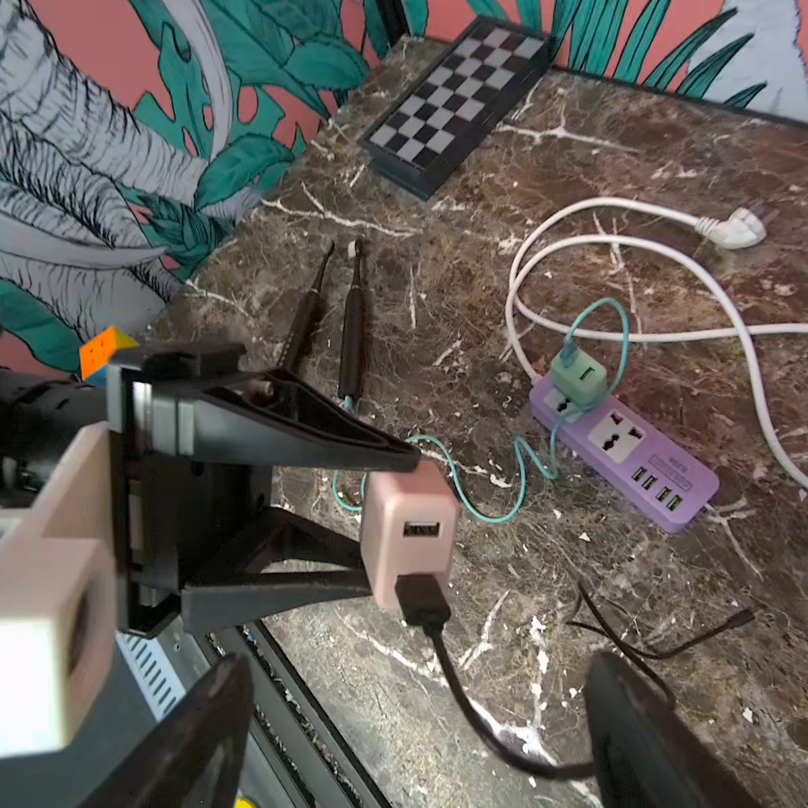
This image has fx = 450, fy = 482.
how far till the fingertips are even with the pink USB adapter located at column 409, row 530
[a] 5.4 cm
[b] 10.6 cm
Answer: [a]
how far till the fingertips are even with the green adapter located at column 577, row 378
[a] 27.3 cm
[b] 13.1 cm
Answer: [a]
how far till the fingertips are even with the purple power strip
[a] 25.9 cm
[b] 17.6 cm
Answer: [a]
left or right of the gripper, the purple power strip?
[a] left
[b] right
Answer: [b]
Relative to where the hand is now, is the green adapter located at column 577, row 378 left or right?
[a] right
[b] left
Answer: [a]
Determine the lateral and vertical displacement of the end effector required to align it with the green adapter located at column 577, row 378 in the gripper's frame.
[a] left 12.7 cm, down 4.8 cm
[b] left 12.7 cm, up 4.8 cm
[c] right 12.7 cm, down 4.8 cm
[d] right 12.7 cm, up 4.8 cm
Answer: [c]
